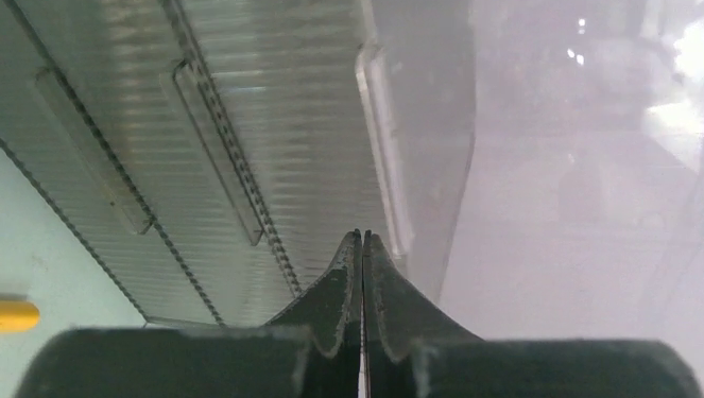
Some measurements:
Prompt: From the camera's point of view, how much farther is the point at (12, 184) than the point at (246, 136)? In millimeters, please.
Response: 48 mm

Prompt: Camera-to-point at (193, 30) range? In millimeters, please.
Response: 122 mm

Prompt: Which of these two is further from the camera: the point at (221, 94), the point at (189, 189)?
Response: the point at (189, 189)

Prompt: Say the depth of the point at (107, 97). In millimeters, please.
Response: 147 mm

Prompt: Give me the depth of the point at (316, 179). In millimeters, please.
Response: 145 mm

